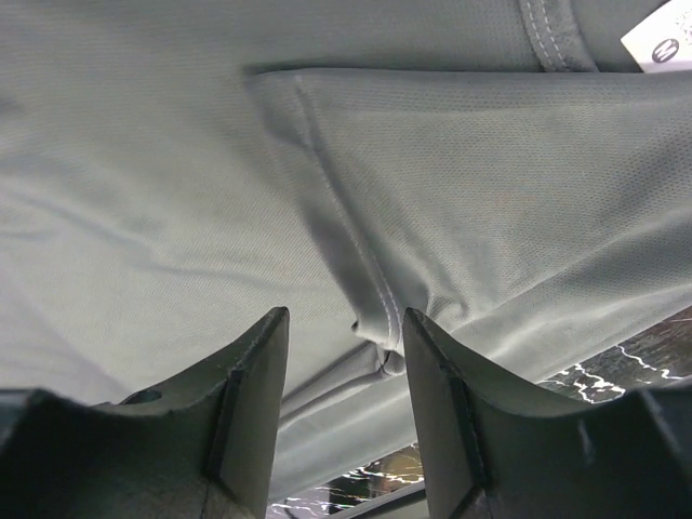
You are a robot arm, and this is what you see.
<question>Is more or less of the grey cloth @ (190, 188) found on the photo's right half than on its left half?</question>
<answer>Less</answer>
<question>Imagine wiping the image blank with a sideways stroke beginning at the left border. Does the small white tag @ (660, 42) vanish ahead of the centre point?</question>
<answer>No</answer>
